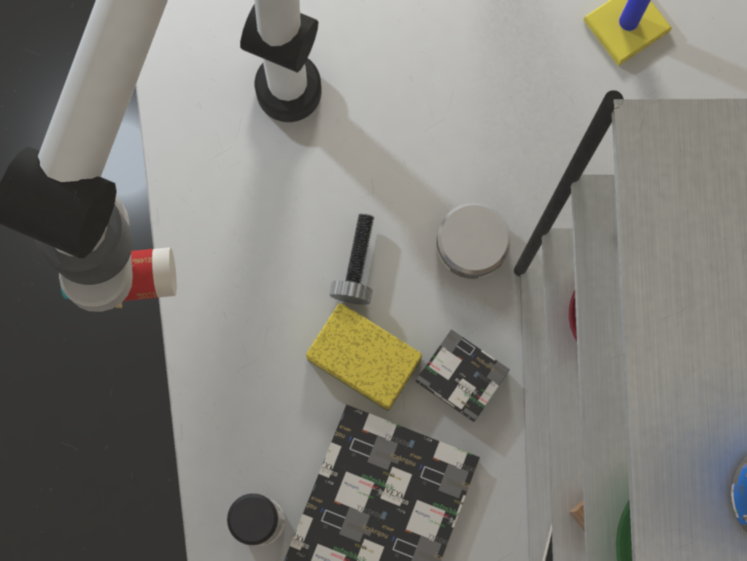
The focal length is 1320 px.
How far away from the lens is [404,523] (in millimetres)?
1477

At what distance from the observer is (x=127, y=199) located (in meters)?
2.38

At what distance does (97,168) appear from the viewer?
0.94 m

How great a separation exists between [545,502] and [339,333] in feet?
0.98

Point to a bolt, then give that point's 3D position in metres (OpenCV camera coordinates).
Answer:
[356,266], at (-0.020, -0.016, 1.517)

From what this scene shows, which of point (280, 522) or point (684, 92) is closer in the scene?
point (280, 522)

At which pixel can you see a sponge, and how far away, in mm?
[363,356], 1497 mm

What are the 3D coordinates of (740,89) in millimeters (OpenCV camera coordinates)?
(444, -231, 1597)

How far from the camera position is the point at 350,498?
148.2 centimetres

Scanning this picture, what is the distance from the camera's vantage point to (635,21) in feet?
5.14

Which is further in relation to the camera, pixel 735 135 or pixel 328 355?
pixel 328 355

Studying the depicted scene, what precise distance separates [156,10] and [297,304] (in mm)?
662

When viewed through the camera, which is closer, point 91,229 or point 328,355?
point 91,229

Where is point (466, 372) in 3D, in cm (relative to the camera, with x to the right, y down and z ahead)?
(10.6, 10.5, 149.9)

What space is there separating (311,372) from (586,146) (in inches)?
22.51

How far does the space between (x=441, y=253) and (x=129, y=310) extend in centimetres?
96.6

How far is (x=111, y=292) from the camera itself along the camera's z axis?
106.3 centimetres

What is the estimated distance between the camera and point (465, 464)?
1.49 meters

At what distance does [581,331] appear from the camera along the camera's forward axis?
112.6 cm
